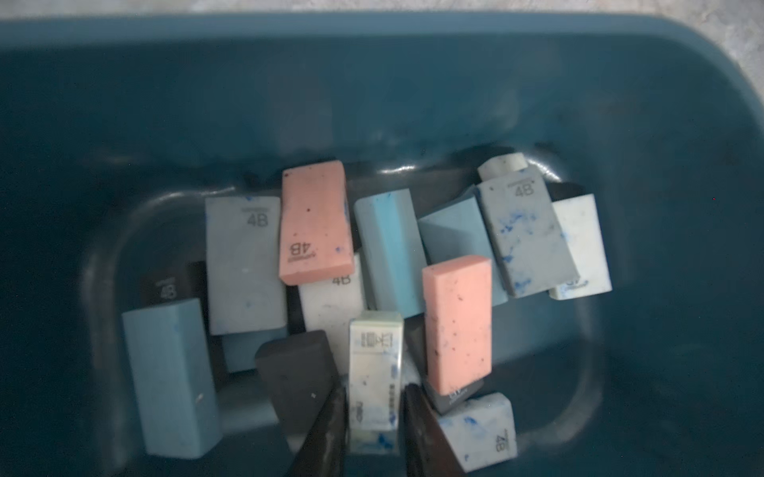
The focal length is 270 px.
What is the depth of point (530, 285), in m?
0.101
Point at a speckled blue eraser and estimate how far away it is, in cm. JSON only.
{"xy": [165, 342], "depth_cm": 8.3}
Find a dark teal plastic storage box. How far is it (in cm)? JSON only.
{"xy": [155, 113], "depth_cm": 6.9}
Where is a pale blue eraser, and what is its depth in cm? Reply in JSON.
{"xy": [452, 229], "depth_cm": 10.6}
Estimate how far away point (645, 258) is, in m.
0.115
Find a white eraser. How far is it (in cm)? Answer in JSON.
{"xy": [577, 211], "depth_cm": 12.6}
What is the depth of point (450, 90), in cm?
8.3
